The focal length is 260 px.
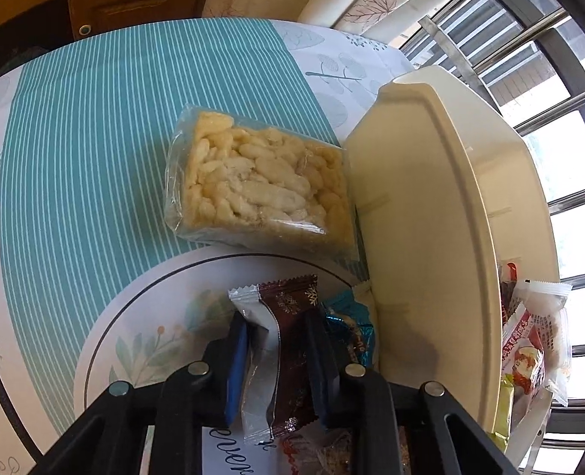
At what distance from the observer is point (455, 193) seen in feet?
0.314

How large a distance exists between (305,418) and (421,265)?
9.5cm

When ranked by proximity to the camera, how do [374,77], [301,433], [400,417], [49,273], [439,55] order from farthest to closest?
[439,55] > [374,77] > [301,433] > [49,273] > [400,417]

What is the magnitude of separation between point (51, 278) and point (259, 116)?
0.158 meters

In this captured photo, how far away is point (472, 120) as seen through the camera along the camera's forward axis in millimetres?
171

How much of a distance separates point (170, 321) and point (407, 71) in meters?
0.380

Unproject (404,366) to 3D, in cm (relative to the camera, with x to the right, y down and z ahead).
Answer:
(6.5, 7.2, 12.8)

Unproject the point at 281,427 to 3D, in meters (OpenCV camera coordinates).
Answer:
(-0.004, 0.092, 0.104)

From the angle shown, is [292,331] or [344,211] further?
[344,211]

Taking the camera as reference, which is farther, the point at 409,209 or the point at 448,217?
the point at 409,209

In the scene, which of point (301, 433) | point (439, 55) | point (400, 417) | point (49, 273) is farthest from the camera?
point (439, 55)

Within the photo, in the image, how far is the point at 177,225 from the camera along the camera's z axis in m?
0.100

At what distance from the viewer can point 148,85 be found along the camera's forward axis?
5.31 inches

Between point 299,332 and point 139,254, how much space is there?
0.086m

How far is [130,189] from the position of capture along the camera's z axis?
119 mm

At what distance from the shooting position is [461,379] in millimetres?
89

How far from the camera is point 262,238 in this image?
0.120 m

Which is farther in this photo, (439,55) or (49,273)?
(439,55)

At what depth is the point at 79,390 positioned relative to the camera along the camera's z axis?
8.3 cm

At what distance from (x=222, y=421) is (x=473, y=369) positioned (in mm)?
103

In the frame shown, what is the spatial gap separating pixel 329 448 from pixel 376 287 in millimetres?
102

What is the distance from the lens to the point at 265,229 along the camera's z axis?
0.112 metres

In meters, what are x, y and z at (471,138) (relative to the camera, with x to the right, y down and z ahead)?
(0.174, -0.097, 0.201)
